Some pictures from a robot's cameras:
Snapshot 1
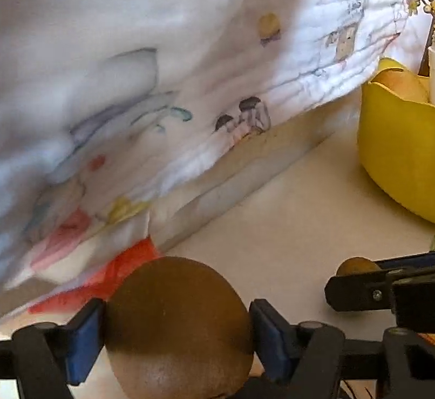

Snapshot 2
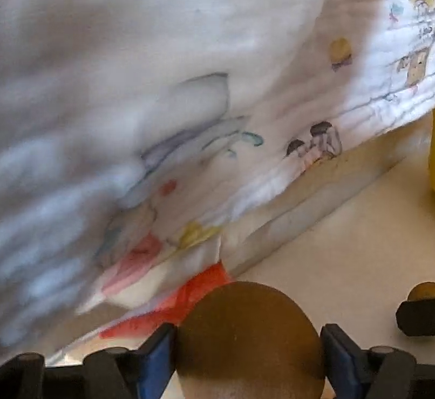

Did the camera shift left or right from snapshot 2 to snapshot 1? Right.
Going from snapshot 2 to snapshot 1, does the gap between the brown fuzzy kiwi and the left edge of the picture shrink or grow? Shrink.
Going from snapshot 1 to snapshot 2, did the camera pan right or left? Left.
